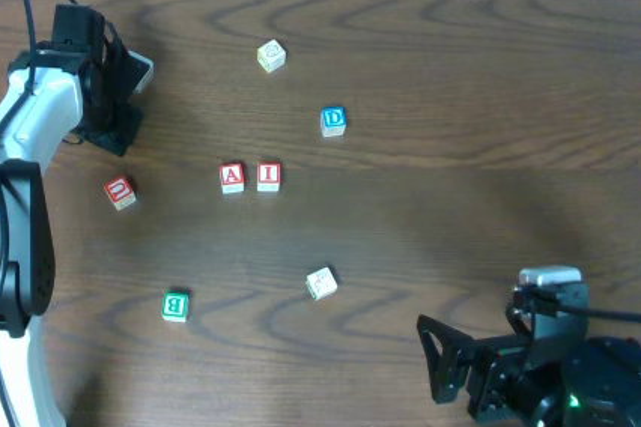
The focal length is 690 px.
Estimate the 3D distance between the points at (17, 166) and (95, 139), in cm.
35.1
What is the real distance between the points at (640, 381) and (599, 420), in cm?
3.6
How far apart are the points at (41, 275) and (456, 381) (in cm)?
35.0
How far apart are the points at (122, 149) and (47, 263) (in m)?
0.326
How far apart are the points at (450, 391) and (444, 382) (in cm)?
1.9
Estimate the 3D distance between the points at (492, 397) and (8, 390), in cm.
41.0
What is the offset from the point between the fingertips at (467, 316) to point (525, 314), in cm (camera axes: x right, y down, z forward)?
5.3, -0.3, -0.8
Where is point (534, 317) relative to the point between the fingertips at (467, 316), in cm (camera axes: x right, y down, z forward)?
5.7, -0.1, -1.8
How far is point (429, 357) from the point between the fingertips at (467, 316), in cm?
6.8
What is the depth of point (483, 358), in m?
0.550
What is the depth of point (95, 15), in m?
0.787
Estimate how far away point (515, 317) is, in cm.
65.7
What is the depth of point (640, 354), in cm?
44.9
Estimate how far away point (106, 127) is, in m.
0.850
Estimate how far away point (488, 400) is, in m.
0.559
